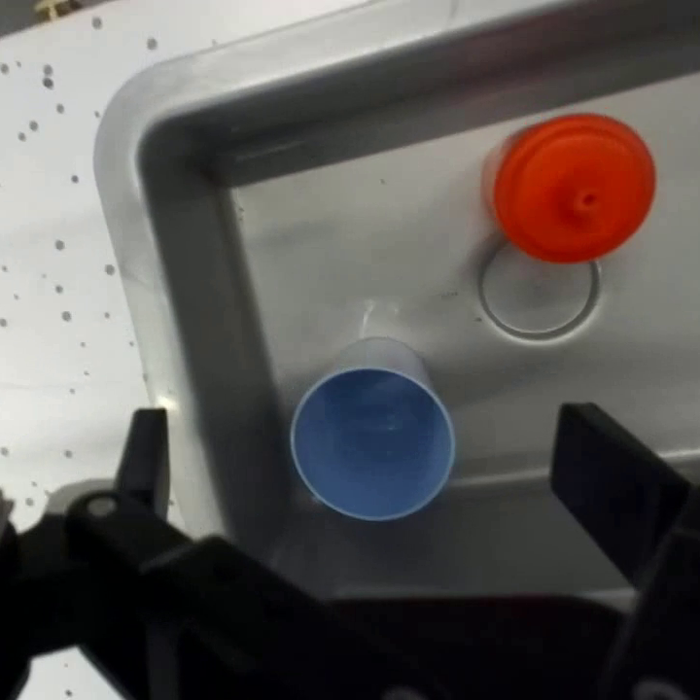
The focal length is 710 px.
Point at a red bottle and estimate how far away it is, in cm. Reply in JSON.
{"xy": [573, 190], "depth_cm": 16.2}
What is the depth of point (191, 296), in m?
0.23
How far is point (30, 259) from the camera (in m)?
0.23
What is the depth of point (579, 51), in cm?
22.8
